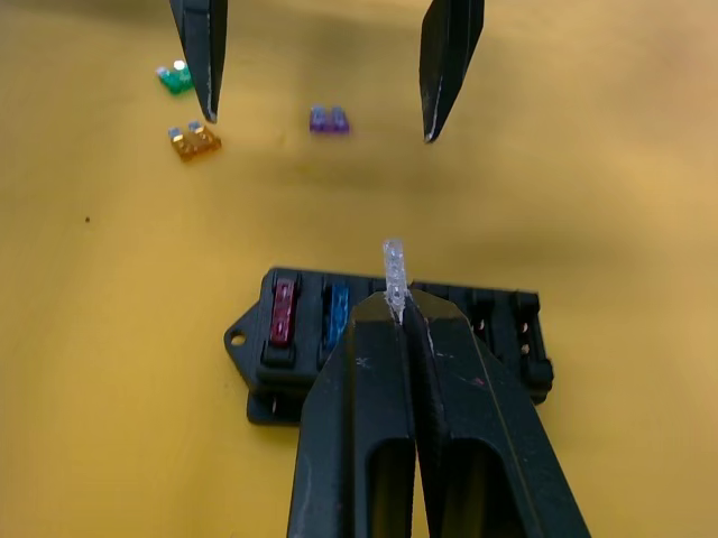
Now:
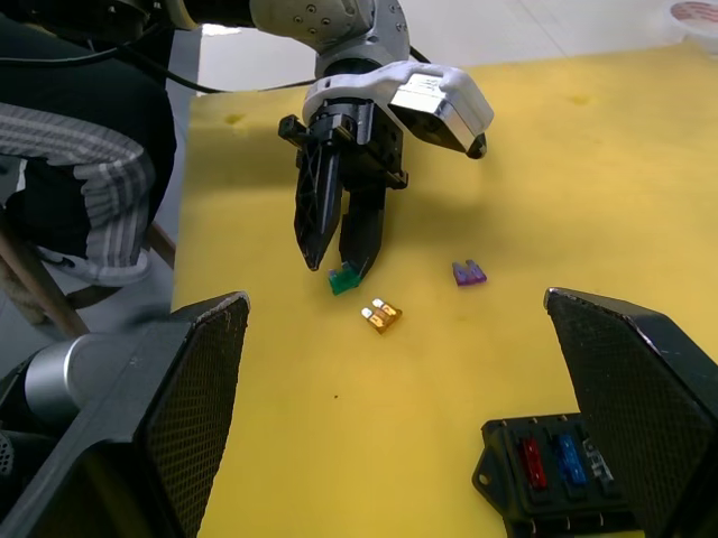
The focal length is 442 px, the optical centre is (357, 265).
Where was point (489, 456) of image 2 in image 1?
[254, 312]
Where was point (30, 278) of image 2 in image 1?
out of view
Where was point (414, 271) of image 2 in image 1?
[260, 106]
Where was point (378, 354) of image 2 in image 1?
[171, 182]
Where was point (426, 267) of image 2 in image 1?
[278, 104]
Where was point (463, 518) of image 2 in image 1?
[197, 383]
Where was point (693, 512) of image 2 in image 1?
on the gripper
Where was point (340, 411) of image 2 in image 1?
[88, 234]
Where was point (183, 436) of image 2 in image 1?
on the gripper
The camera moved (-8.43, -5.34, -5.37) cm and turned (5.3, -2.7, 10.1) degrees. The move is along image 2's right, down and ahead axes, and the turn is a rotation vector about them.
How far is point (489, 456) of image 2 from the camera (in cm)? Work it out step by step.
Same point in image 1: (254, 312)
Lens distortion: small
Corrected for the turn = (254, 312) rotated by (-5.3, 2.7, -10.1) degrees = (288, 369)
Parallax in x = 288 - 489 = -201 px
Pixels from centre = 288 - 357 = -69 px
Depth = (focal length · move right - pixels from centre · move ahead) / parallax = (442 · (-8.43) - (-69) · (-5.37)) / (-201) = (-3726.06 - 370.53) / (-201) = -4096.59 / (-201) = 20.4 cm
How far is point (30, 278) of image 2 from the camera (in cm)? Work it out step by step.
Same point in image 1: out of view, so can't triangulate
Estimated depth ≈ 79.8 cm
